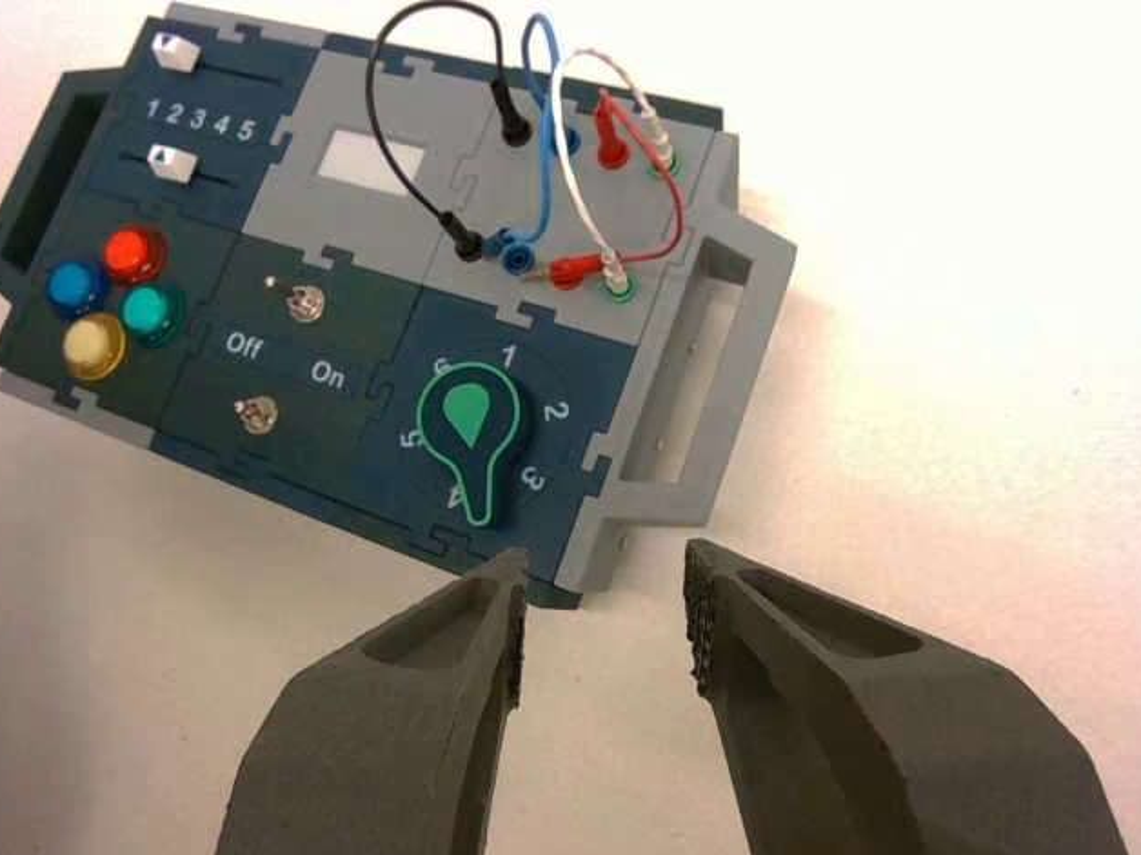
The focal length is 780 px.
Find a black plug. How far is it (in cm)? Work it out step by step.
Location: (513, 122)
Edge pixels: (491, 80), (522, 142)
Span in the image = √((522 - 491)² + (142 - 80)²) = 69 px
True span ≈ 3.0 cm
Distance from the camera = focal length × true span / span in the image = 780 × 3.0 / 69 = 33.9 cm
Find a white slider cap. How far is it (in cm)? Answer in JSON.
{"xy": [175, 53], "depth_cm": 37.5}
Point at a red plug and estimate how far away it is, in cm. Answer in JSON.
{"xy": [615, 149], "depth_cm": 32.0}
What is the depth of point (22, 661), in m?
0.439
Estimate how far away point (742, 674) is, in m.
0.118
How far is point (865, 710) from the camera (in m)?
0.077
